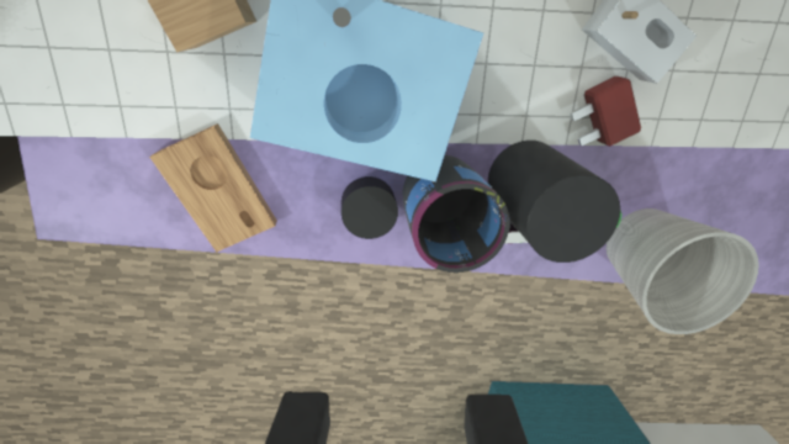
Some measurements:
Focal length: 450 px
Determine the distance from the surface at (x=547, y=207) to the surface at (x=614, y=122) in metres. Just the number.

0.109

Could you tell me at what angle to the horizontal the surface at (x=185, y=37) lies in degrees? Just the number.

0

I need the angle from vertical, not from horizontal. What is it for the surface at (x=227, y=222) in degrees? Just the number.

90

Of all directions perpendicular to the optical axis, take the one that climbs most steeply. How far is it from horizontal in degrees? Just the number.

25

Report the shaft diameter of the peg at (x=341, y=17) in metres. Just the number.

0.008

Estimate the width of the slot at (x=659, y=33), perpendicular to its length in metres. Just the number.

0.014

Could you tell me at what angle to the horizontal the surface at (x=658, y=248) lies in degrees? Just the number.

80

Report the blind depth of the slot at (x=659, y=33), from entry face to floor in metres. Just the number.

0.014

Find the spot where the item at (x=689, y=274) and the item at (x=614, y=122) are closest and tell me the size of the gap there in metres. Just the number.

0.075

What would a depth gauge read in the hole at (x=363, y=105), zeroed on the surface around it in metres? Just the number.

0.029

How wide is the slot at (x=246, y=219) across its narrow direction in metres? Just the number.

0.008

